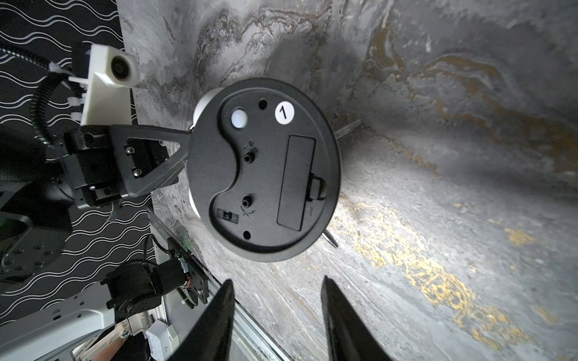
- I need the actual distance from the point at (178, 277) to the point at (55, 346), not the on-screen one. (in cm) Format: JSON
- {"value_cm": 18.8}
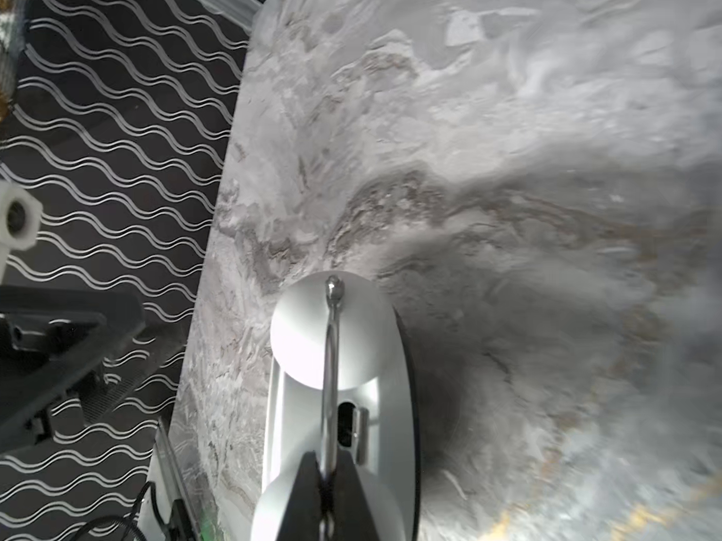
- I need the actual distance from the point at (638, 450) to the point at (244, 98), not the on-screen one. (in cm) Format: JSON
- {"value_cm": 60.3}
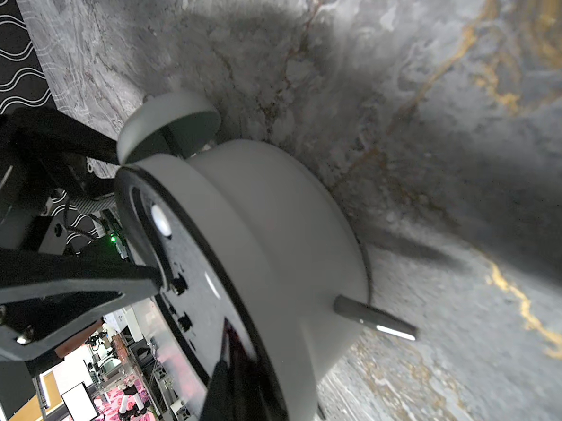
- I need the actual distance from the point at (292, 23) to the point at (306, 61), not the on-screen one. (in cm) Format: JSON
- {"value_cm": 1.1}
